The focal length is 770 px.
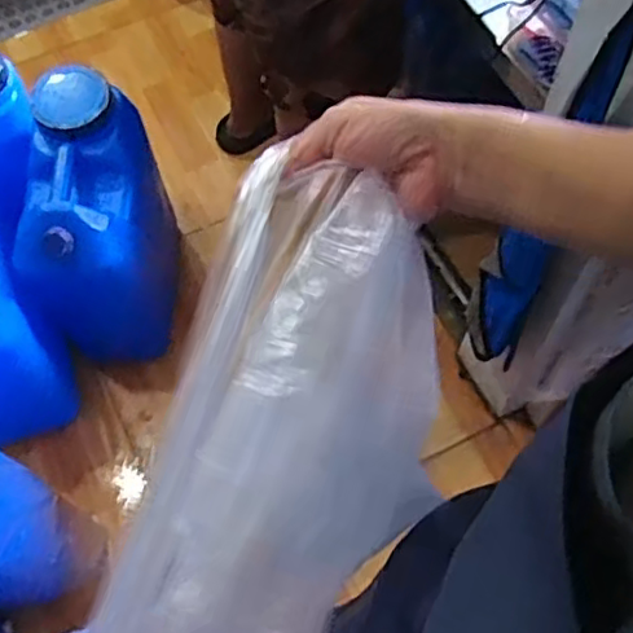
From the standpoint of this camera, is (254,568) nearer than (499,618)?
No

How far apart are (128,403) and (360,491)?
102.1cm

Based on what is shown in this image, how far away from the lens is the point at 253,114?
1.510 metres

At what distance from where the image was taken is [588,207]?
0.406 meters

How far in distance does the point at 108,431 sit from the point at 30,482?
26.1 cm

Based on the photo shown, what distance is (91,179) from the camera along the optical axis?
3.731 feet

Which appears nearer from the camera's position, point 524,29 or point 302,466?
point 302,466

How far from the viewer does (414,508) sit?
2.136 ft

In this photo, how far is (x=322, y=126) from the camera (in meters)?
0.430

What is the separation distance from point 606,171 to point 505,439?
3.154 ft

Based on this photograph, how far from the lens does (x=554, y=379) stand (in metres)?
0.953

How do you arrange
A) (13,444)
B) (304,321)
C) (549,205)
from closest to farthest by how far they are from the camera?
1. (304,321)
2. (549,205)
3. (13,444)

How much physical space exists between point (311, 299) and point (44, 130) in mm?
897

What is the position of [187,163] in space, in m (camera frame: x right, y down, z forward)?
(-0.276, -0.325, 1.638)

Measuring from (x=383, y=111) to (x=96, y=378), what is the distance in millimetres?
1051

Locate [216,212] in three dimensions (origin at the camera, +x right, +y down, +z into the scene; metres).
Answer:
(-0.202, -0.210, 1.562)

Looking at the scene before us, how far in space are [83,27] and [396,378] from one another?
5.257 ft

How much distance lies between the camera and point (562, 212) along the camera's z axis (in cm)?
41.1

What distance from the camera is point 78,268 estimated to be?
1.106 metres

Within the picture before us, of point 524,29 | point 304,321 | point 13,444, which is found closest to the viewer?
point 304,321

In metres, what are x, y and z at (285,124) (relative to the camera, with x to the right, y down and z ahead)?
(-0.049, -0.305, 1.222)

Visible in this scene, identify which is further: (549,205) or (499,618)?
(549,205)

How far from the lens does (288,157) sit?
43.8 centimetres
